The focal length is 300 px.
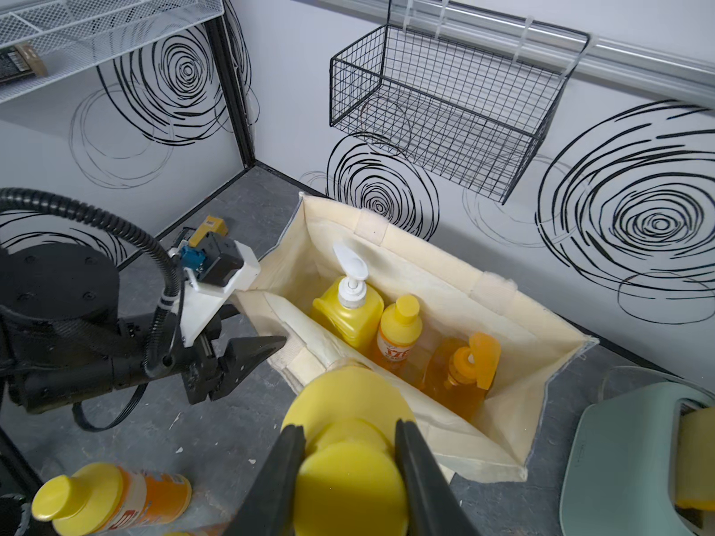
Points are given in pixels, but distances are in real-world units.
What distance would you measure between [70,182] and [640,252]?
1022 millimetres

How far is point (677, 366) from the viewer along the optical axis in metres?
0.595

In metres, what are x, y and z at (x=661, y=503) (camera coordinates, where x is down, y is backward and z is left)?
(0.236, -0.334, -0.327)

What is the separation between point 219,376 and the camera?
27.4cm

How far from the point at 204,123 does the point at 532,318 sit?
0.802 m

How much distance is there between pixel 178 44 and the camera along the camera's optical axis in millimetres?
611

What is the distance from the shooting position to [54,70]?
402mm

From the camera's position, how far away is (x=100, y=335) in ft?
0.625

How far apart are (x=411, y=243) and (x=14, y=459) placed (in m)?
0.667

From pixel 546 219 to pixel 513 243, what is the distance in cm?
8.0

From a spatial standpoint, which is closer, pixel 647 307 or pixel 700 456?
pixel 700 456

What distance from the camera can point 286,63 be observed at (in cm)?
65.0

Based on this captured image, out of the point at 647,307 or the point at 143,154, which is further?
the point at 143,154

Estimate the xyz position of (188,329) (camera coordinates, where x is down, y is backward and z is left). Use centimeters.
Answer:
(4.8, -25.0, 14.4)

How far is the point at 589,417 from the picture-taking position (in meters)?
0.502

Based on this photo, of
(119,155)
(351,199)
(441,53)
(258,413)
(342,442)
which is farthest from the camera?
(351,199)

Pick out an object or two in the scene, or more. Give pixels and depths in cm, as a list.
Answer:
- orange yellow-capped bottle (400,333): 37.5 cm
- white pump (352,290): 35.2 cm
- pale green toaster (623,463): 38.8 cm
- amber pump bottle (462,376): 33.9 cm

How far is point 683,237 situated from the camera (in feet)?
1.519
